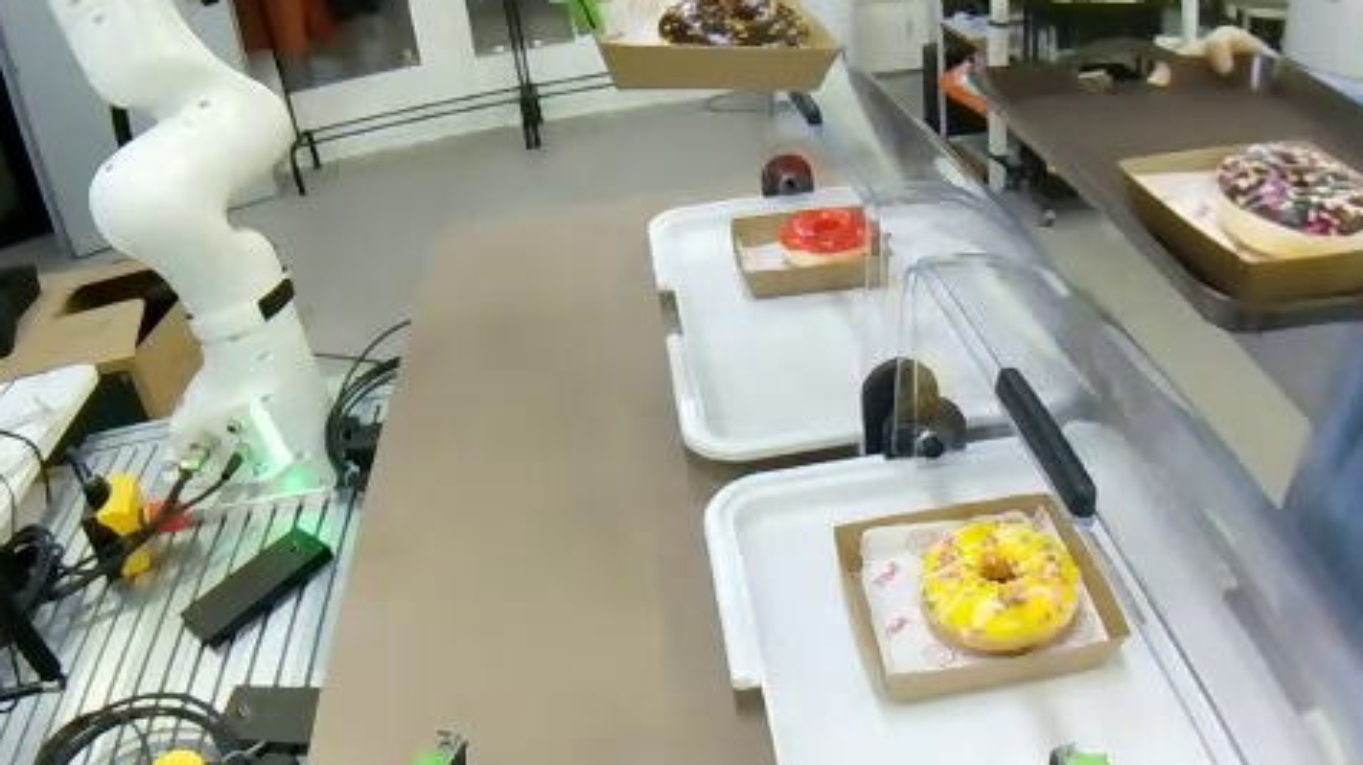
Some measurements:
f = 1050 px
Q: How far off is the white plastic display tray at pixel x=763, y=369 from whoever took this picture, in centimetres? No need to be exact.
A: Approx. 84 centimetres
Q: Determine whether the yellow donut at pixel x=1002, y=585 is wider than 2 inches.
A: Yep
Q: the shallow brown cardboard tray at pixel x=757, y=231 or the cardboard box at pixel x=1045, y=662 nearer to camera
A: The cardboard box
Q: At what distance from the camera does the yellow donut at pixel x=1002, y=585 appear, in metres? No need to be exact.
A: Approx. 0.58 metres
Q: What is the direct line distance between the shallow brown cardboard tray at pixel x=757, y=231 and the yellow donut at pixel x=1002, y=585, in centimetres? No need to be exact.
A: Approx. 56 centimetres
